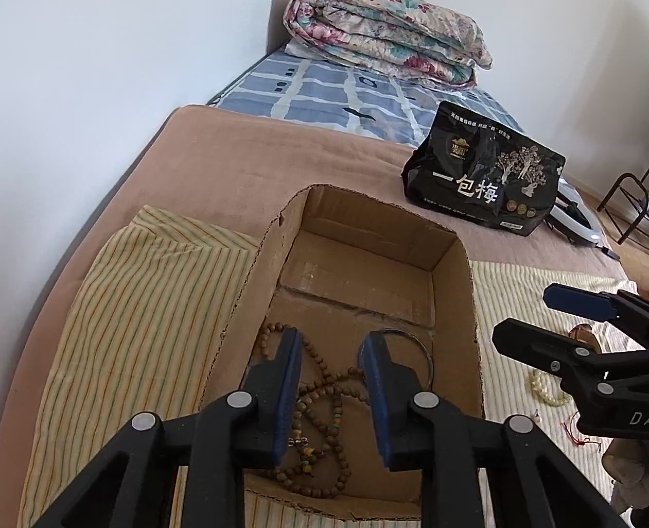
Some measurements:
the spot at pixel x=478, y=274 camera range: 358 mm
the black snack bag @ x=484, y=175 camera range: 389 mm
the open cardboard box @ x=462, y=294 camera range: 262 mm
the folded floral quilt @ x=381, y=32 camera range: 836 mm
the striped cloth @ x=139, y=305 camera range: 240 mm
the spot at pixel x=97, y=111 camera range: 257 mm
